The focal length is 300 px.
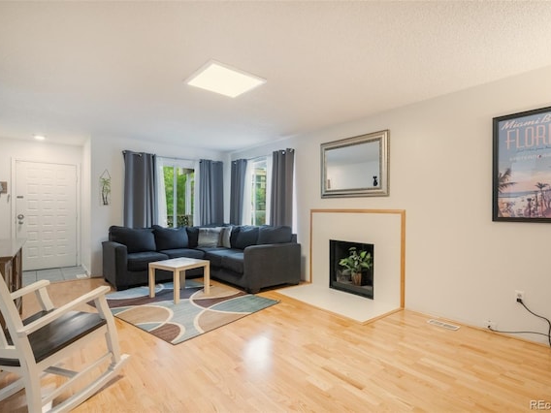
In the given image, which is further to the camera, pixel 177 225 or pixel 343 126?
pixel 177 225

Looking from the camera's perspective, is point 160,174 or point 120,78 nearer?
point 120,78

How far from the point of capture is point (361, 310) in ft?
11.0

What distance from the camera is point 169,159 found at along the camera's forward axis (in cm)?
576

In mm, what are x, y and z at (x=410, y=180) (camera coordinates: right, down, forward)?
(1555, -295, 3393)

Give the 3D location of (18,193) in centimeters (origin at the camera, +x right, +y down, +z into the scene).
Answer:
(-457, -23, 543)

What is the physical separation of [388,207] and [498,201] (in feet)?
3.72

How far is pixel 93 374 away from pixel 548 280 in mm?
3600

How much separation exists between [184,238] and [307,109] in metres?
3.17

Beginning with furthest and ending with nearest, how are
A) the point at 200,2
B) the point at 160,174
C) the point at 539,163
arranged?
the point at 160,174 → the point at 539,163 → the point at 200,2

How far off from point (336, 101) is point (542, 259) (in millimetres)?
2405

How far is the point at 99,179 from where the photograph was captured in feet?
16.3

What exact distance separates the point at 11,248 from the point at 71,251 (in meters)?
3.85

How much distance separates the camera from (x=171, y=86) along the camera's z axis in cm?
292

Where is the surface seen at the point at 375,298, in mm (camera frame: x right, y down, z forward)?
(1265, 1155, 3729)

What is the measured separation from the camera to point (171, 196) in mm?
5810

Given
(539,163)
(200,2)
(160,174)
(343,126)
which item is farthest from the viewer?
(160,174)

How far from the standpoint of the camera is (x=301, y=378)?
6.64 feet

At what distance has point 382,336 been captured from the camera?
8.76 feet

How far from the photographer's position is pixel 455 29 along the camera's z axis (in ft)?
6.35

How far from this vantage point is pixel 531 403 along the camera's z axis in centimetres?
174

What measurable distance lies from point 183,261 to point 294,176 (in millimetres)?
2159

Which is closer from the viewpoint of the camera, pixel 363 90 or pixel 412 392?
pixel 412 392
